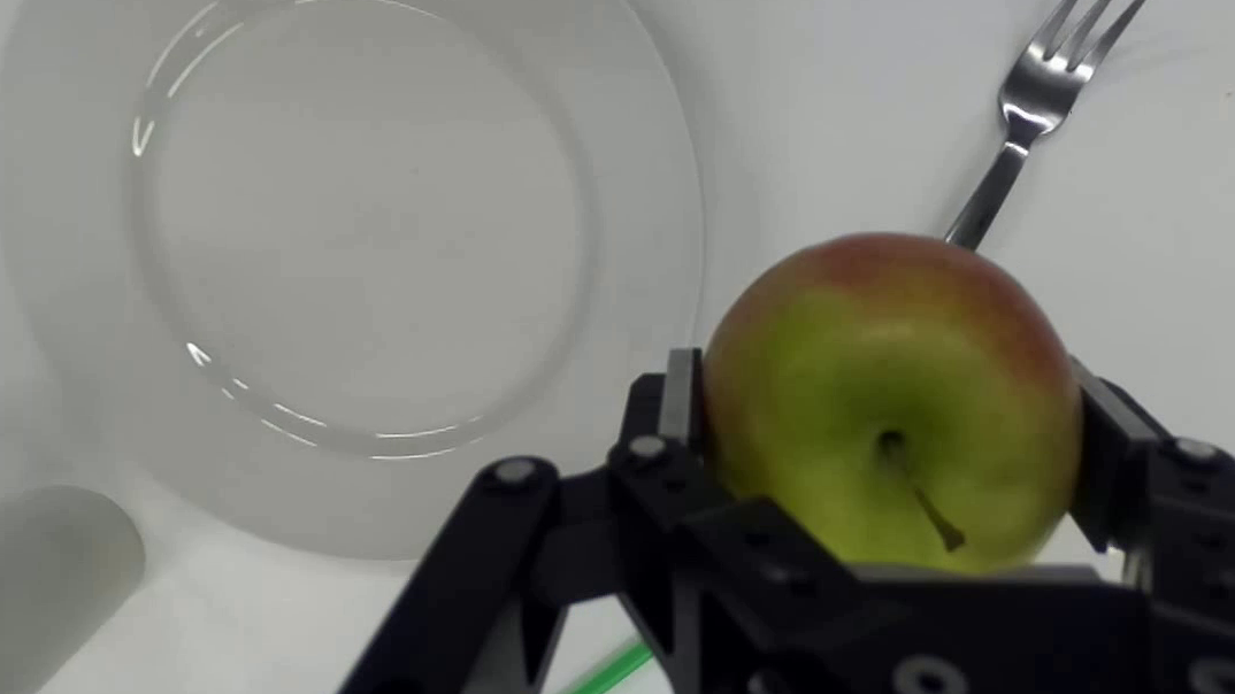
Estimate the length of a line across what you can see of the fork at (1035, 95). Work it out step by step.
Real size ≈ 2.4 cm
Edge pixels: (1008, 76), (1066, 116)
Size in the image = √((1066 − 1008)² + (116 − 76)²) = 70 px
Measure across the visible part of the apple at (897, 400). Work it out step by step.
Real size ≈ 6.5 cm
Edge pixels: (704, 383), (1078, 416)
Size in the image = √((1078 − 704)² + (416 − 383)²) = 375 px
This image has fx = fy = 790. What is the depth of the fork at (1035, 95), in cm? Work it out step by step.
Depth = focal length × real size / size in the image = 790 × 2.4 / 70 = 27.1 cm
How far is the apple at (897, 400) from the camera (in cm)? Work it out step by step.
Depth = focal length × real size / size in the image = 790 × 6.5 / 375 = 13.7 cm
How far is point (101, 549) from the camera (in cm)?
31.9
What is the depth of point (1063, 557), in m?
0.317
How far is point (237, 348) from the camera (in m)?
0.306
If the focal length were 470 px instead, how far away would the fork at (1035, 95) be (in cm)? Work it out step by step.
Depth = focal length × real size / size in the image = 470 × 2.4 / 70 = 16.1 cm
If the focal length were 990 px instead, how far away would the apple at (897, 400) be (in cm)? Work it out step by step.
Depth = focal length × real size / size in the image = 990 × 6.5 / 375 = 17.2 cm
